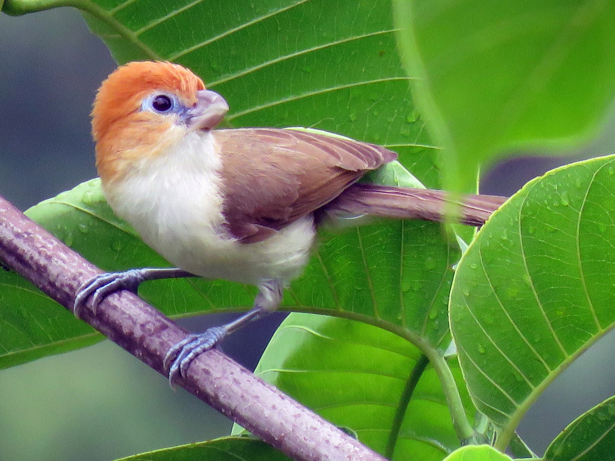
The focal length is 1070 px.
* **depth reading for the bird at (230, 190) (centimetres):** 40.4
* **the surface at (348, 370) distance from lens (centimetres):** 39.8
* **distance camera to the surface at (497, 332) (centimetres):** 31.8
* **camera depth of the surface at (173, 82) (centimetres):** 39.0
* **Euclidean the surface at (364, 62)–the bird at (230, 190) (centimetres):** 7.0
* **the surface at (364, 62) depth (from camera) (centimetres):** 38.6
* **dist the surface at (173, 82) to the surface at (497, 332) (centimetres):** 15.3
